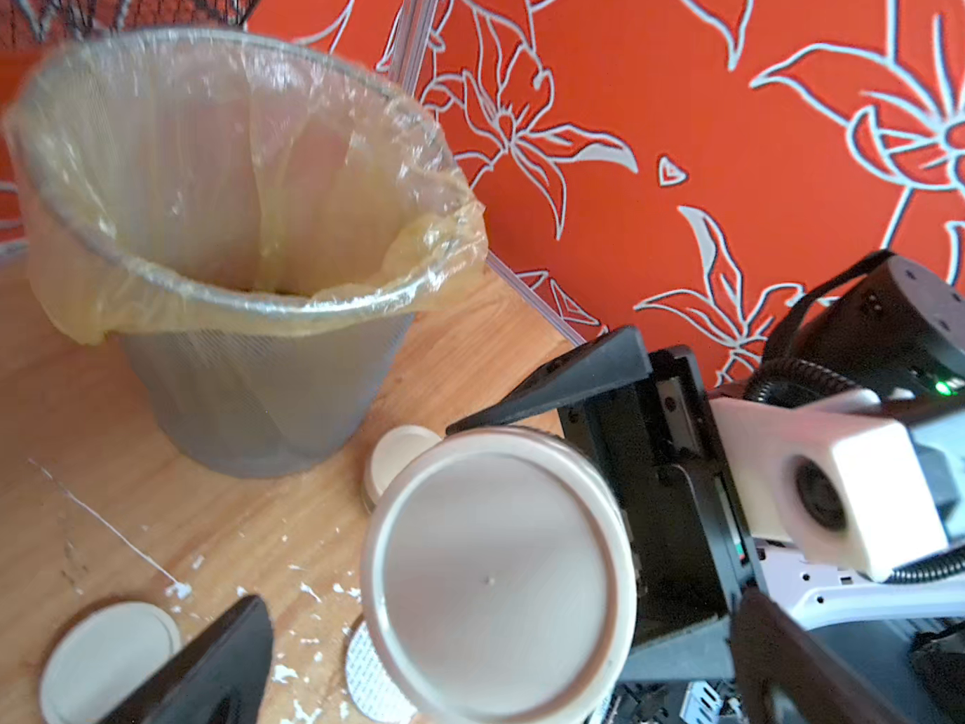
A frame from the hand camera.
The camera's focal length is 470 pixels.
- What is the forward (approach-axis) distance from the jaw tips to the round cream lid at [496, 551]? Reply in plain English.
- Depth-wise, along the approach, the round cream lid at [496, 551] lies in front of the fingers by 2.9 centimetres.
